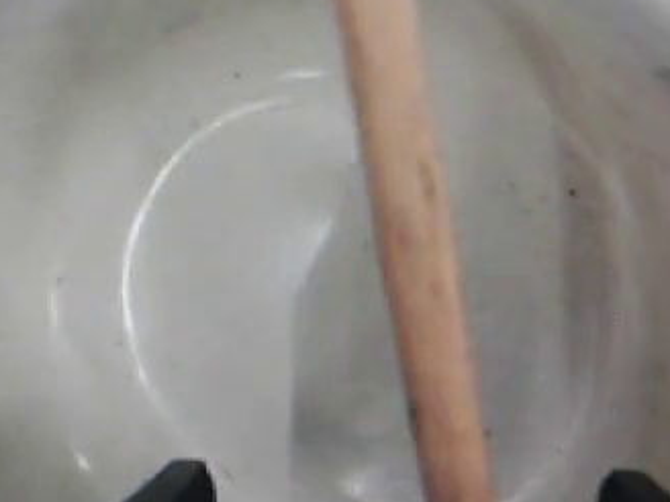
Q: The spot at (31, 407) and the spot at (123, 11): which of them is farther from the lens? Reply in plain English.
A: the spot at (31, 407)
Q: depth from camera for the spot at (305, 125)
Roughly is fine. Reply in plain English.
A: Maybe 13 cm.
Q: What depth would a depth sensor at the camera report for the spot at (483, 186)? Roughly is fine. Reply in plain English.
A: It's 13 cm away.
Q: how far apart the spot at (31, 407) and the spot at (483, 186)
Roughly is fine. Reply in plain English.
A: About 7 cm, straight-line.
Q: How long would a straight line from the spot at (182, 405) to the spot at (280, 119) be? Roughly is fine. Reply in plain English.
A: I get 5 cm.
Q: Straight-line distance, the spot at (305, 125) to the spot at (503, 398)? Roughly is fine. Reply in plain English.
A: Approximately 5 cm.
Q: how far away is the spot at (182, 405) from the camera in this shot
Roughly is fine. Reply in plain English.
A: It's 15 cm away.
